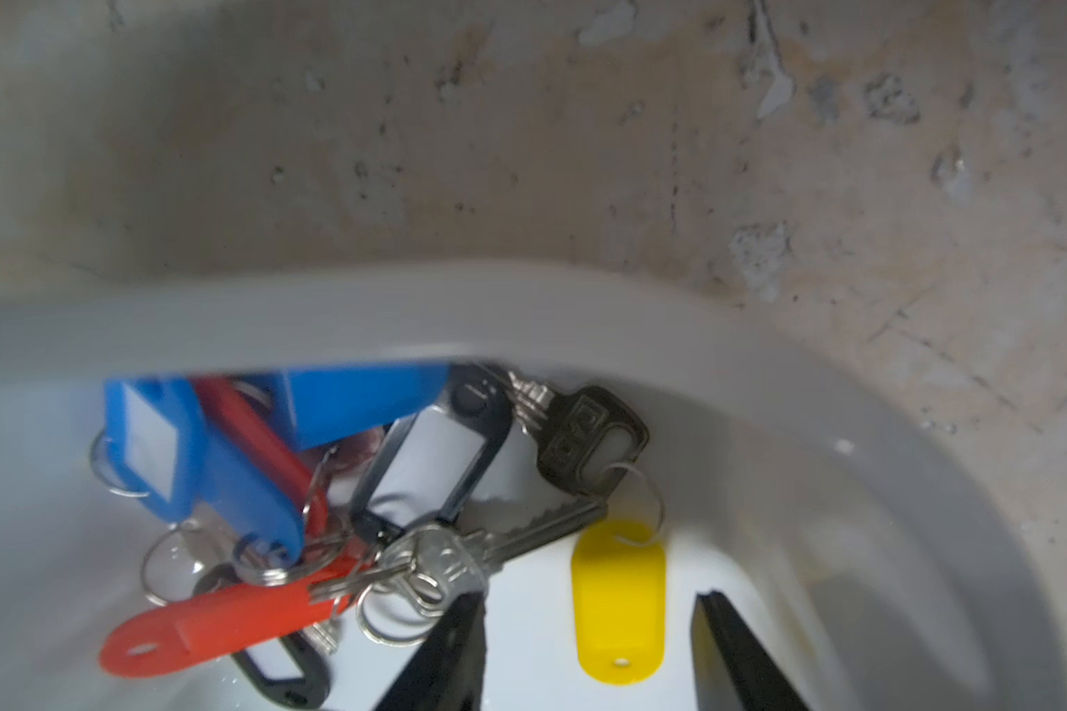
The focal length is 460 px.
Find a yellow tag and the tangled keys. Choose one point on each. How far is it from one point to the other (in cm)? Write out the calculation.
Yellow tag: pixel (620, 624), depth ≈ 11.0 cm
Tangled keys: pixel (436, 559), depth ≈ 11.1 cm
Offset in the image plane ≈ 4.6 cm
Depth offset = 11.1 − 11.0 = 0.1 cm
Total distance = √(offset in the image plane² + depth offset²) = √(4.6² + 0.1²) = 4.6 cm
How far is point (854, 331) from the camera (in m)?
0.095
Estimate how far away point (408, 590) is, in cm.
11.3
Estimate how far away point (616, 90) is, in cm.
8.4
